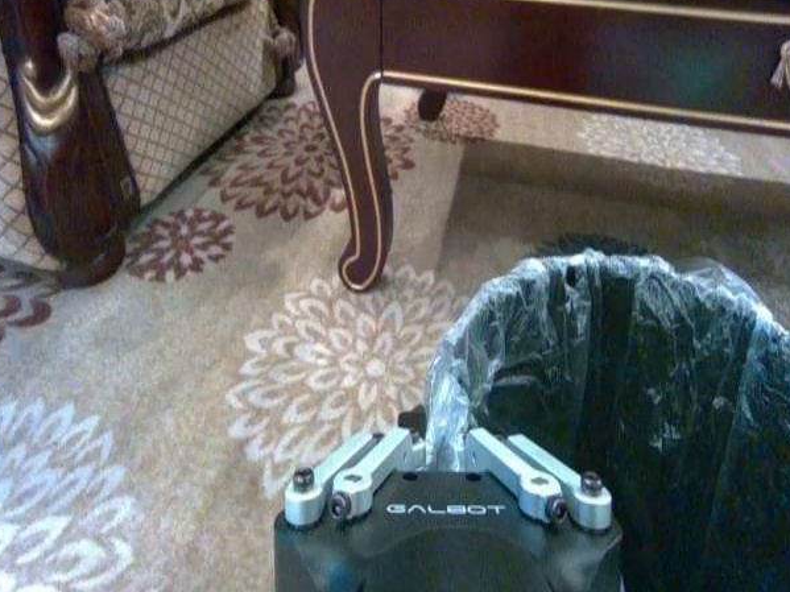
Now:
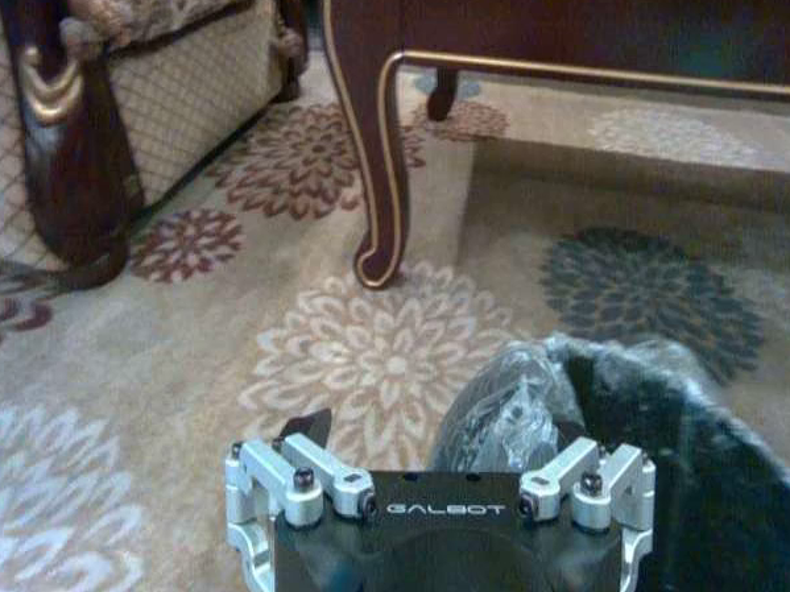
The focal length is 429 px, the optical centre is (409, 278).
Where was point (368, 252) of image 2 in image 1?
[352, 256]
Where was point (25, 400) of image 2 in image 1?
[26, 394]
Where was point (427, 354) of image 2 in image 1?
[406, 357]
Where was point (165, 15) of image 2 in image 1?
[158, 23]
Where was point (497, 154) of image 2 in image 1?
[485, 157]
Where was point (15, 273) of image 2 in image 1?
[16, 270]
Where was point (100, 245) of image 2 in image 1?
[97, 246]
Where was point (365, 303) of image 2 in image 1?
[349, 306]
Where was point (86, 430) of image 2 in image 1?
[82, 424]
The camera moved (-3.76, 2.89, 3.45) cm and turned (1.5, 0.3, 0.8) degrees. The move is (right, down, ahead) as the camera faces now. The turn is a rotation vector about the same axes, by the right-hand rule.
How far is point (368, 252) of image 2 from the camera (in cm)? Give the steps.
Same point in image 1: (352, 256)
Lens distortion: small
Without the rotation = (352, 256) rotated by (-1.5, -0.3, -0.8) degrees = (350, 268)
Parallax in x = 350 − 368 = -18 px
Pixels from centre = 350 − 409 = -59 px
Depth = (focal length × move right − pixels from centre × move ahead) / parallax = (429 × (-3.76) − (-59) × 3.45) / (-18) = (-1613.04 − (-203.55)) / (-18) = -1409.49 / (-18) = 78.3 cm
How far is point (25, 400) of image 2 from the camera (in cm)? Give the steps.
Same point in image 1: (26, 394)
Lens distortion: small, but non-square pixels can throw off triangulation
Depth ≈ 63.0 cm
